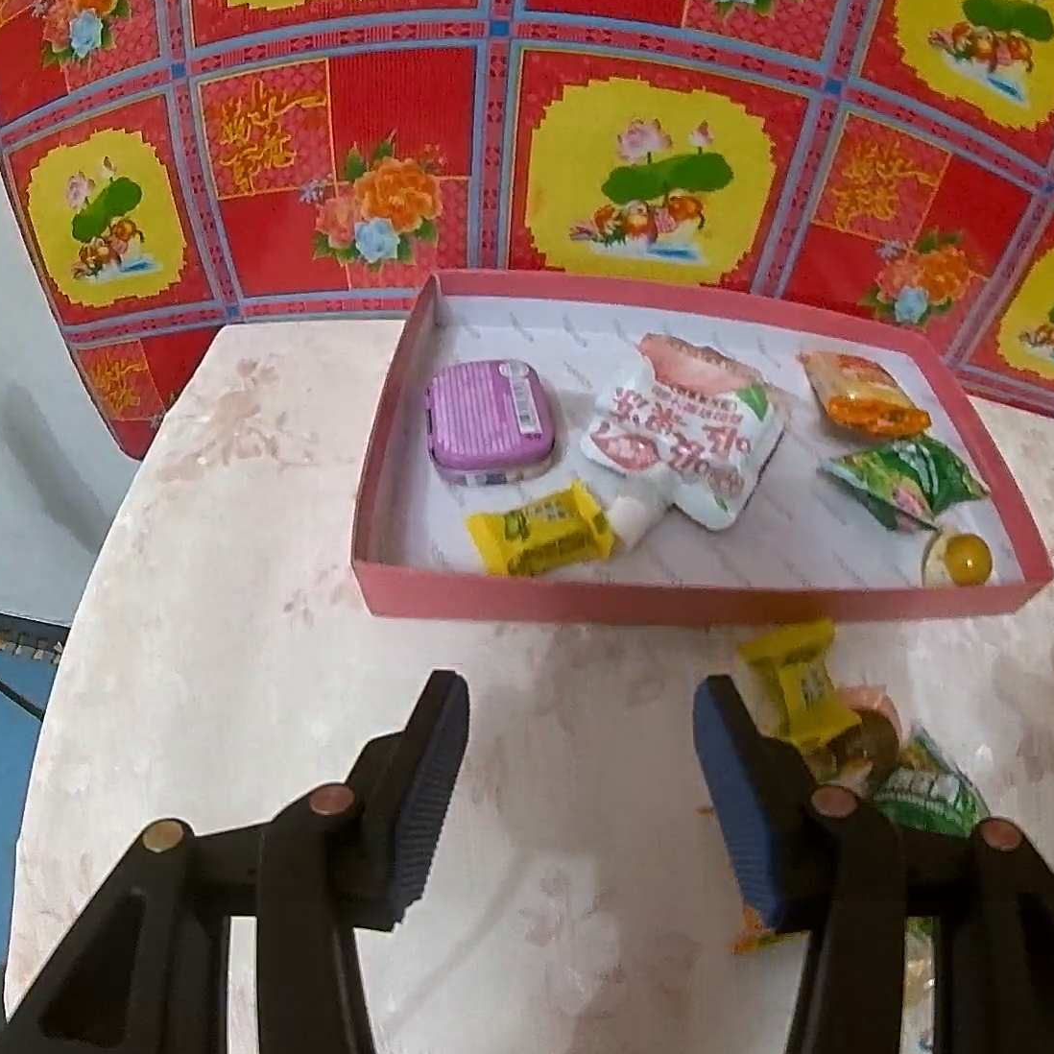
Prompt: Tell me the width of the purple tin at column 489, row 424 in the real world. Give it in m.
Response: 0.048 m

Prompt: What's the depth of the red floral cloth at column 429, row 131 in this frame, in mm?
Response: 208 mm

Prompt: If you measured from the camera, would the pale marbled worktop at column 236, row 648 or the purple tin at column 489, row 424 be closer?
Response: the pale marbled worktop

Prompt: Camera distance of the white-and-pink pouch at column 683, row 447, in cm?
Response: 21.3 cm

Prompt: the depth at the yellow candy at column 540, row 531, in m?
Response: 0.193 m

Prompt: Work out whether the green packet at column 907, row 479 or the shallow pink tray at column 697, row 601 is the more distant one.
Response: the green packet

